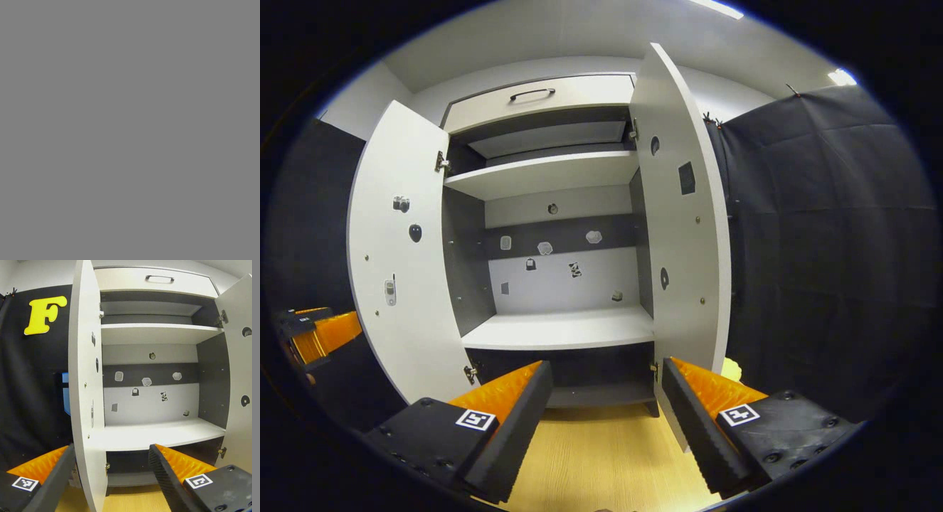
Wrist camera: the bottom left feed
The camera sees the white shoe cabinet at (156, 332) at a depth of 51.9 centimetres.
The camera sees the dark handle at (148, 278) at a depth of 36.2 centimetres.
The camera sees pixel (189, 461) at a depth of 10.8 centimetres.
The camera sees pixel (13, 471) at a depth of 7.5 centimetres.
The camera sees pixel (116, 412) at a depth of 70.8 centimetres.
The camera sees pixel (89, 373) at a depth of 26.0 centimetres.
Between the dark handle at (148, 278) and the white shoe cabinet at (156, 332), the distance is 22.9 centimetres.
